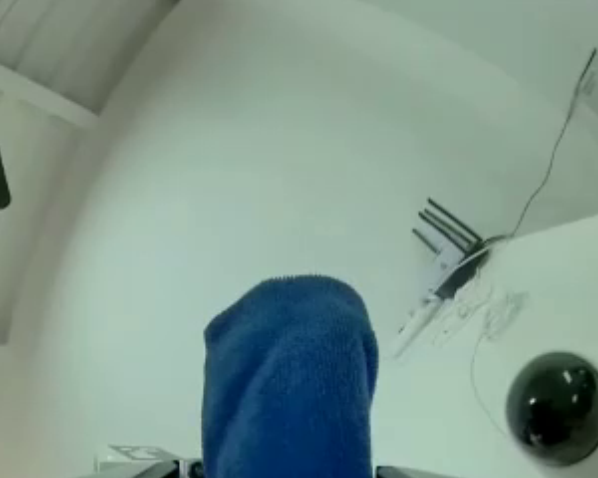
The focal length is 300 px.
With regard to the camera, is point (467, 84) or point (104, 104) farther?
point (104, 104)

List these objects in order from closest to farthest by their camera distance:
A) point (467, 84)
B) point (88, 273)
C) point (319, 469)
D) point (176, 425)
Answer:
point (319, 469), point (467, 84), point (176, 425), point (88, 273)

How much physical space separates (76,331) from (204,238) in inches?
38.20

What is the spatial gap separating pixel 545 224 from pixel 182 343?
142.9 centimetres

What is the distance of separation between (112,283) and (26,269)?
2.885 ft

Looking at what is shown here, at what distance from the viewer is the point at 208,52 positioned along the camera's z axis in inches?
55.44

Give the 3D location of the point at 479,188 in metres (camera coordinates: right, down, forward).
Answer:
(0.636, -0.204, 1.024)

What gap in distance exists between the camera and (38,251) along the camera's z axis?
153.9 cm

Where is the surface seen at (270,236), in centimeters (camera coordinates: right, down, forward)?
(-11.2, -1.3, 118.2)

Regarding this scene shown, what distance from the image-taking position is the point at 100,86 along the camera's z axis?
159.6 cm

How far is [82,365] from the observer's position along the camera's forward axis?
1326 millimetres

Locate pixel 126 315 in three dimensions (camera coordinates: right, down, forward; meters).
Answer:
(-0.840, 0.340, 1.294)

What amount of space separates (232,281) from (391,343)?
2.169 feet

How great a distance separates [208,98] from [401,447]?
1.494 m

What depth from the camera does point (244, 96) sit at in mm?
1313

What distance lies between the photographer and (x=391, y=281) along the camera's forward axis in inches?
41.48

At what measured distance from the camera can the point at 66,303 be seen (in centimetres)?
141.5

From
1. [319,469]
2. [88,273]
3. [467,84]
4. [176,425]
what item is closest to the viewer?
[319,469]

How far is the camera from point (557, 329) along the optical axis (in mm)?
292

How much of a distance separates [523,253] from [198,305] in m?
1.135

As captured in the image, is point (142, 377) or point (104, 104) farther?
point (104, 104)

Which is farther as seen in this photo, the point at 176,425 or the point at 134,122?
the point at 134,122

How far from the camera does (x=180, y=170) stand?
1333mm
